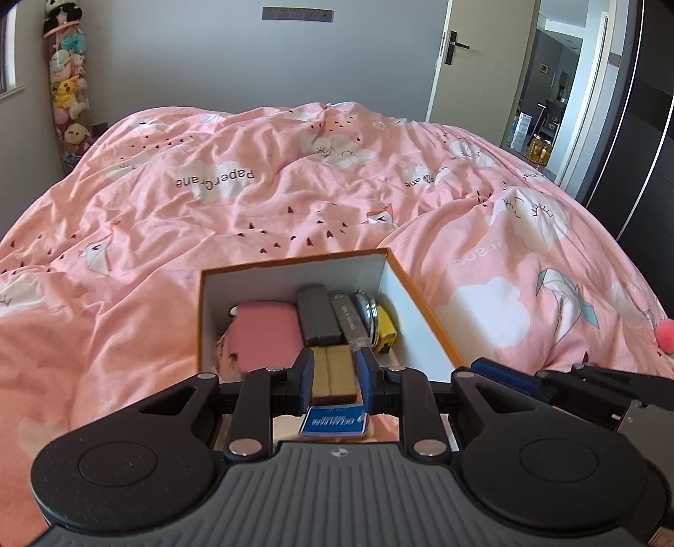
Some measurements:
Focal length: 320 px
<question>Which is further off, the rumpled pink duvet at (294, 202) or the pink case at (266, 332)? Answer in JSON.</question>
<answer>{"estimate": "rumpled pink duvet"}</answer>
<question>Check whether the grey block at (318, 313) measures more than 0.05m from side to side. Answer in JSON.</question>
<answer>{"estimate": false}</answer>
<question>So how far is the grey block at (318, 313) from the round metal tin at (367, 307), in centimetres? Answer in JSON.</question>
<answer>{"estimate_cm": 5.7}</answer>
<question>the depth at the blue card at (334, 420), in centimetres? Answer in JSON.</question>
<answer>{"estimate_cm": 25.8}</answer>
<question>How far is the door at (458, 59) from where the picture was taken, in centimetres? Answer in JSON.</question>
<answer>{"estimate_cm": 161.4}</answer>
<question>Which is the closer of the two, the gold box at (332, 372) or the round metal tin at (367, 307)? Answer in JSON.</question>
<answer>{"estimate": "gold box"}</answer>
